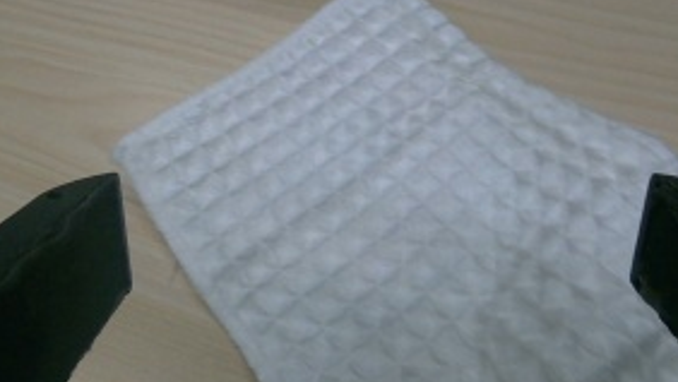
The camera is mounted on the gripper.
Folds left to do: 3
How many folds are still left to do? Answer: 3 folds
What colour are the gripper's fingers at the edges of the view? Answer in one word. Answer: Black
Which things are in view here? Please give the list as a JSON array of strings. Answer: ["cloth", "wood-grain surface", "gripper fingers"]
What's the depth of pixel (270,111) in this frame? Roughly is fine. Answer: 21cm
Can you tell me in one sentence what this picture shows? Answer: A pale, waffle-textured cloth lies on a light wood-grain surface, with two dark gripper fingers at the left and right edges.
